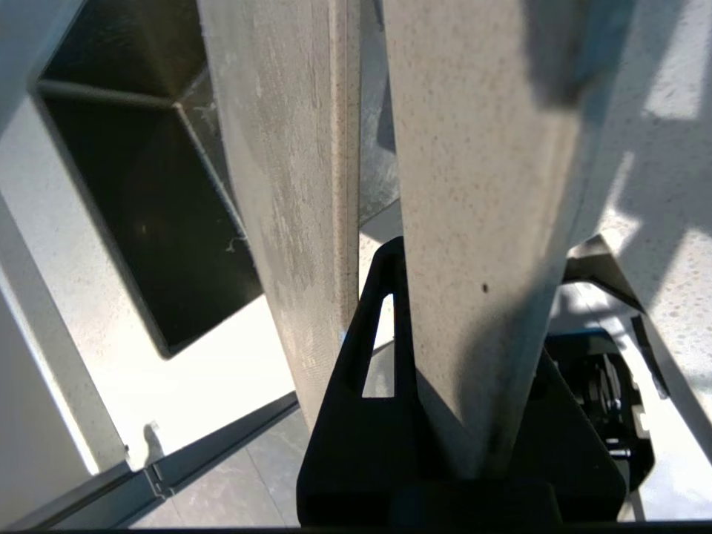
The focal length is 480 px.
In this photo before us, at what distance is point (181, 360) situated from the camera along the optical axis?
1.855 feet

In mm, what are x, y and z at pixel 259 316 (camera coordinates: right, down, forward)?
(-96, 50, 485)

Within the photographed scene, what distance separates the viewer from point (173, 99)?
78.3 cm

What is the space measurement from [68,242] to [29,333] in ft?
0.448

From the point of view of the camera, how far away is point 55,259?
667 mm

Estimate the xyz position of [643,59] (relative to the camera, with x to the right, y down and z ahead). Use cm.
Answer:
(17.8, -12.9, 28.6)

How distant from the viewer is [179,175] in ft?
2.422

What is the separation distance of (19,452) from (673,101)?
2.508 ft

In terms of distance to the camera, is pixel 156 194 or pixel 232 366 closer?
pixel 232 366

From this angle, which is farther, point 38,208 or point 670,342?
point 38,208

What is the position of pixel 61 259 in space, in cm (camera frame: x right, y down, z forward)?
(-39.5, -1.0, 66.1)

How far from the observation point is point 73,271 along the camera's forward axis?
0.652m

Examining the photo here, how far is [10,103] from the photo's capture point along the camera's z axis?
658mm

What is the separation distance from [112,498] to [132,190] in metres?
0.417

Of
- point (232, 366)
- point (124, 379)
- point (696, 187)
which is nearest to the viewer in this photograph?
point (696, 187)

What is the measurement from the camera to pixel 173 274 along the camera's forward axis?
2.152 feet

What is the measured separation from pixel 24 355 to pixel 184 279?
0.228 meters

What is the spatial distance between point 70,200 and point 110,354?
0.669 ft

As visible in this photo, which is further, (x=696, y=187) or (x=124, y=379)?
(x=124, y=379)

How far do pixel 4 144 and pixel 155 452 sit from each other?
470 mm

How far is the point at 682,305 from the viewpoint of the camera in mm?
296

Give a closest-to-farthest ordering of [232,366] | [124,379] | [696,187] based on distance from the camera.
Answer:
[696,187], [232,366], [124,379]

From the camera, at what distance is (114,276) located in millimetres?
608
